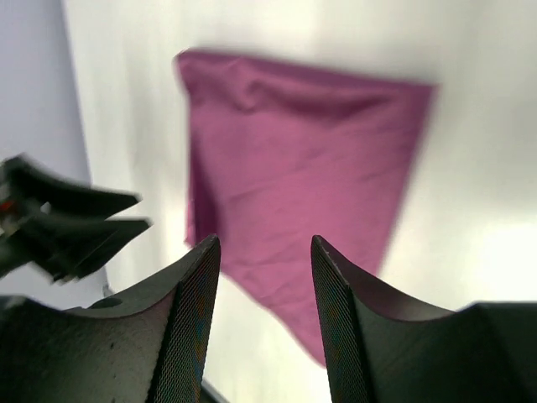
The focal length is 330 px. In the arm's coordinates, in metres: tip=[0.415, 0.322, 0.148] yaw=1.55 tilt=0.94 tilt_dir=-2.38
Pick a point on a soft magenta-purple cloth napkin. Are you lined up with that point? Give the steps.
Soft magenta-purple cloth napkin: at (303, 150)
Spot straight below the gripper: (383, 195)
Error right in the image ≈ -0.072 m
Error up in the image ≈ 0.026 m
Image right, in the arm's axes = (cos(yaw), sin(yaw)) = (cos(1.55), sin(1.55)) = (0.021, 1.000)
Image up, in the arm's axes = (-sin(yaw), cos(yaw)) = (-1.000, 0.021)
Move = error right * image right + error up * image up = -0.072 * (0.021, 1.000) + 0.026 * (-1.000, 0.021) = (-0.028, -0.071) m
New position = tip + move = (0.415, 0.322) + (-0.028, -0.071) = (0.387, 0.251) m
Length of the move = sqrt((-0.028)^2 + (-0.071)^2) = 0.076 m
Lined up (within 0.02 m)? 0.076 >= 0.02, so no
